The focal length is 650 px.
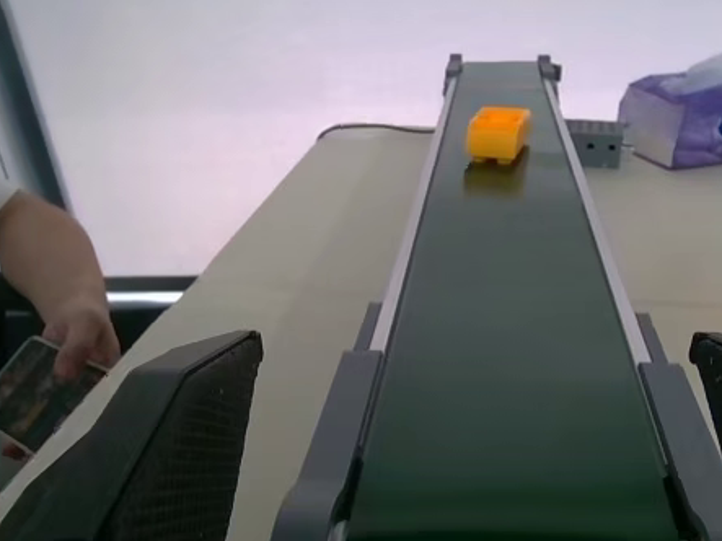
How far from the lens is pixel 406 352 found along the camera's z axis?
21.7cm

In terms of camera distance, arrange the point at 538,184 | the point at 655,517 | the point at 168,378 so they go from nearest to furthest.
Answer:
the point at 168,378 → the point at 655,517 → the point at 538,184

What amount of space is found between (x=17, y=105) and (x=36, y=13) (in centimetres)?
14.2

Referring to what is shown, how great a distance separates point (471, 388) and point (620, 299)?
0.275 feet

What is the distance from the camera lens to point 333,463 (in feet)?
0.56

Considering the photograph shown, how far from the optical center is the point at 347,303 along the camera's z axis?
1.328 ft

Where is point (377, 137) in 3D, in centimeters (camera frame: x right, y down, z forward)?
(1.9, -14.8, 72.7)

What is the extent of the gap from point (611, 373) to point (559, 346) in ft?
0.07

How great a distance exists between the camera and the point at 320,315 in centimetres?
39.6

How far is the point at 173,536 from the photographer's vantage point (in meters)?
0.07

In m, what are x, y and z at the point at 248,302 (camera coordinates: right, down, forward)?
(-0.071, 0.021, 0.421)

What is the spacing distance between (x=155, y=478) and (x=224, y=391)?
2.3cm

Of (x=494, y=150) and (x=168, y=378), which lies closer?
(x=168, y=378)

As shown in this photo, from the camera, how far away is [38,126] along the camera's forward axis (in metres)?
1.03

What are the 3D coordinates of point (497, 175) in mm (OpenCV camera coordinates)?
(81, -57, 378)

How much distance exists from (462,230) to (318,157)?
1.289 feet

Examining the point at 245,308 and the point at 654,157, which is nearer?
the point at 245,308

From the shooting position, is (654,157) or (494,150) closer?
(494,150)

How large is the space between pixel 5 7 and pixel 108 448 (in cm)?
108.7

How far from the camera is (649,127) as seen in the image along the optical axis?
59.5 cm

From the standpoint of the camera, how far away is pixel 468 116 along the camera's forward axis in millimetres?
503

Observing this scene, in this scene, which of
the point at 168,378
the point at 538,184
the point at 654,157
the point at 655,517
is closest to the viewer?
the point at 168,378

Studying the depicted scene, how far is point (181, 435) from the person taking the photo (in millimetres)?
73
